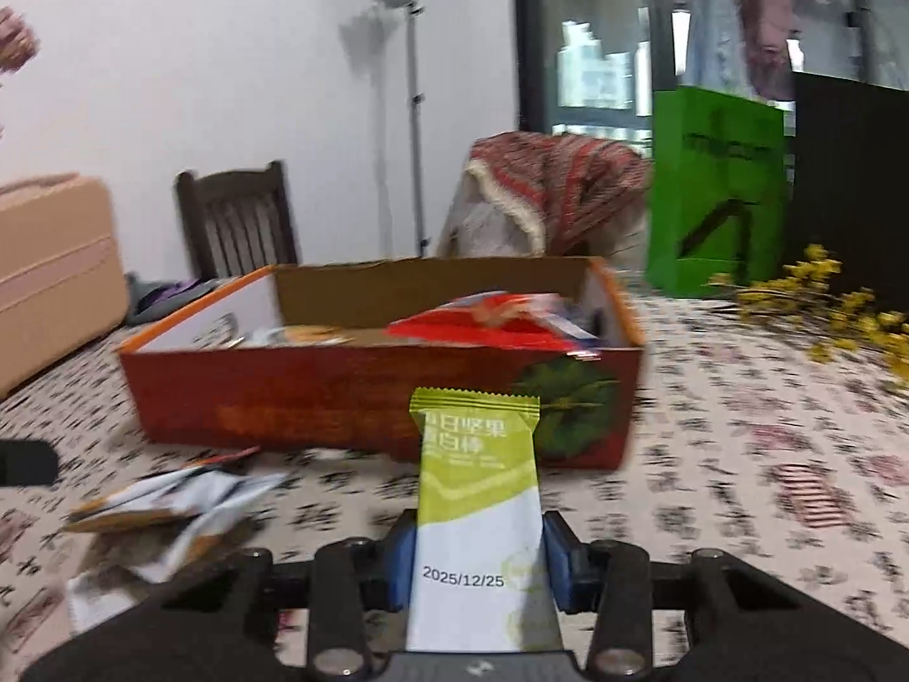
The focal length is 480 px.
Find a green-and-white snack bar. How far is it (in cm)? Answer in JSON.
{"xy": [478, 511], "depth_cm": 13.8}
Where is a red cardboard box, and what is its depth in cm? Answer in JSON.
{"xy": [378, 408], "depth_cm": 24.5}
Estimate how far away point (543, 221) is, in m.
1.086
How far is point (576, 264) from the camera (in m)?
0.413
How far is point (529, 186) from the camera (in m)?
1.096
